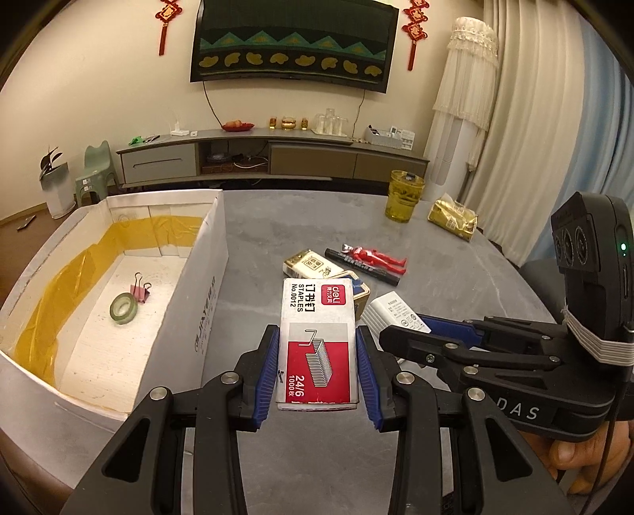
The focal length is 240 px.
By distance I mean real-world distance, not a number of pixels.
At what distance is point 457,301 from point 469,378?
0.35 meters

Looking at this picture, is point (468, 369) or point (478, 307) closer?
point (468, 369)

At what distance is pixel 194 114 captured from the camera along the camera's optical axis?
1378 mm

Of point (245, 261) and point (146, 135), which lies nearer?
point (245, 261)

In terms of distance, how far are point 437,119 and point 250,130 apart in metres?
1.41

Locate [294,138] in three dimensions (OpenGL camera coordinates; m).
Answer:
(-0.142, 0.834, -1.392)

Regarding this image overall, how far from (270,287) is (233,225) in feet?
0.63

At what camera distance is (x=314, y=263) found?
0.36m

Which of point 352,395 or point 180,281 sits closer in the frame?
point 352,395

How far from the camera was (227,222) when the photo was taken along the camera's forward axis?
0.48 m

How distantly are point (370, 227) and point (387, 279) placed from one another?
182mm

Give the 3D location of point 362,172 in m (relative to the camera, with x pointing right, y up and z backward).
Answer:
(0.321, 0.673, -1.593)

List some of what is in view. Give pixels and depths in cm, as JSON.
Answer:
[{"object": "grey stone-look table", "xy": [456, 277], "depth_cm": 42.6}, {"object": "pink binder clip", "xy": [141, 291], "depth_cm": 28.8}]

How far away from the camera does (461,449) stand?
0.05 meters

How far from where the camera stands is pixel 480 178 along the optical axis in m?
1.55

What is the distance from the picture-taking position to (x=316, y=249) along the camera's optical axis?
0.44 m

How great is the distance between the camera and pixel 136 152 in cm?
117.7

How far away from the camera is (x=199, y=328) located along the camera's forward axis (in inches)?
8.74
